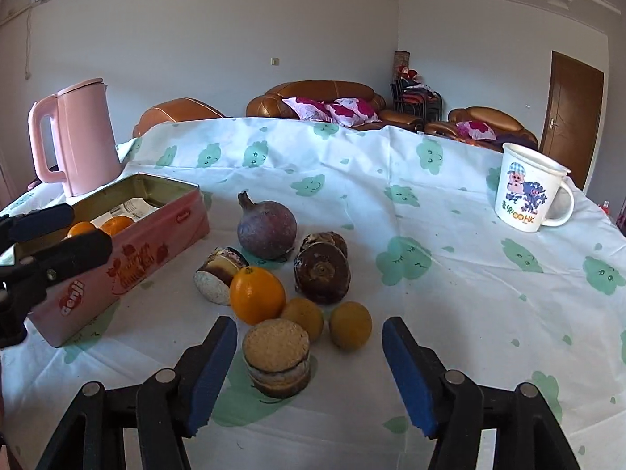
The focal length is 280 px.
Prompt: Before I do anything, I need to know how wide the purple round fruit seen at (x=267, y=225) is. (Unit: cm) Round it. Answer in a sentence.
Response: The purple round fruit seen at (x=267, y=225) is roughly 5 cm across.

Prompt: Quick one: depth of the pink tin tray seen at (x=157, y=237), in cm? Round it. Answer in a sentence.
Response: The pink tin tray seen at (x=157, y=237) has a depth from the camera of 21 cm.

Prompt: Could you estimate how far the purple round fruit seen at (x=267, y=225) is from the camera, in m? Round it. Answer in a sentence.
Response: The purple round fruit seen at (x=267, y=225) has a depth from the camera of 0.20 m.

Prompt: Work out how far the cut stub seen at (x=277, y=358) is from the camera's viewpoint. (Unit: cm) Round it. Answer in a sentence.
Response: The camera sees the cut stub seen at (x=277, y=358) at a depth of 12 cm.

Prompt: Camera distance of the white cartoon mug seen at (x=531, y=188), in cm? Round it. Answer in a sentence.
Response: The camera sees the white cartoon mug seen at (x=531, y=188) at a depth of 24 cm.

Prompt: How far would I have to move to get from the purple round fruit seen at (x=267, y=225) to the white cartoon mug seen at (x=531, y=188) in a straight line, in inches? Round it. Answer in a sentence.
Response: Taking depth into account, the purple round fruit seen at (x=267, y=225) and the white cartoon mug seen at (x=531, y=188) are 12 in apart.

